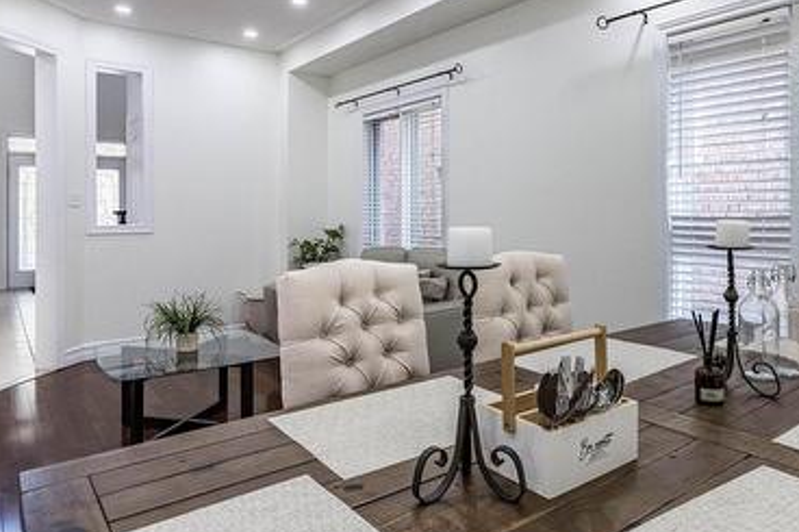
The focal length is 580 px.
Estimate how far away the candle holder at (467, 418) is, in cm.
92.4
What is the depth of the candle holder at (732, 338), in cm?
146.1
